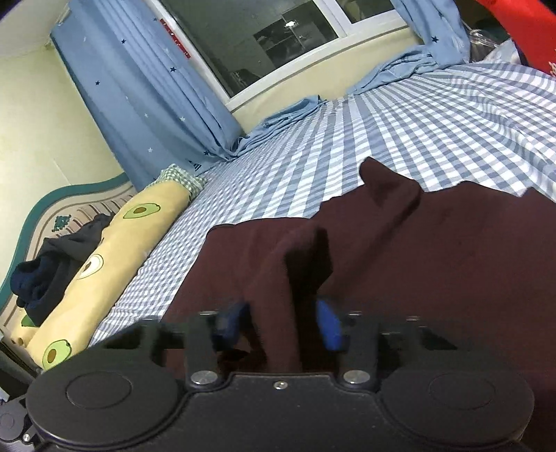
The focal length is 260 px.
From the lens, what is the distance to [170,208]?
0.904 metres

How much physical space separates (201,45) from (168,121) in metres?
0.546

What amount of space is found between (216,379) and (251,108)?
58.58 inches

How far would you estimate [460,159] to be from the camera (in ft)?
0.871

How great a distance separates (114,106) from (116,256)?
1.311m

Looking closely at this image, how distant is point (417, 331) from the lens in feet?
0.244

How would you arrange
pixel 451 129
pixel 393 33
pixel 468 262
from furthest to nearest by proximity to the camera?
1. pixel 393 33
2. pixel 451 129
3. pixel 468 262

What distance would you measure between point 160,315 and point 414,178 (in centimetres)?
44.1

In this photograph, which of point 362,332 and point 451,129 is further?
point 451,129

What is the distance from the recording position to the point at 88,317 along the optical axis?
20.02 inches

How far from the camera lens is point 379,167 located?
0.813 ft

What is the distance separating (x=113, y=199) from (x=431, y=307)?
1.812m

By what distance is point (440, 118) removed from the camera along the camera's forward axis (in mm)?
383

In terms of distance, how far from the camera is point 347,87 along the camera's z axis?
1.163 meters

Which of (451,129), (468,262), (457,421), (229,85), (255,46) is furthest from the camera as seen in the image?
(229,85)

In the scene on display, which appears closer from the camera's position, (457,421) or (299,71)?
(457,421)

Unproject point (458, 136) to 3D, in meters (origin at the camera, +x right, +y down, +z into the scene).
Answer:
(0.273, -0.159, 0.308)

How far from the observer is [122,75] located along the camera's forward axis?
1135 mm

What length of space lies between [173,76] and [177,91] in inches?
3.65

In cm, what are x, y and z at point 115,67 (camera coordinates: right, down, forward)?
(-104.7, -107.5, 110.0)

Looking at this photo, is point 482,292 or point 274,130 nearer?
point 482,292

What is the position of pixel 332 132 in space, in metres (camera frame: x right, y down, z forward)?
(0.143, -0.298, 0.674)

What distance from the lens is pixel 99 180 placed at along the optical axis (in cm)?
139.5
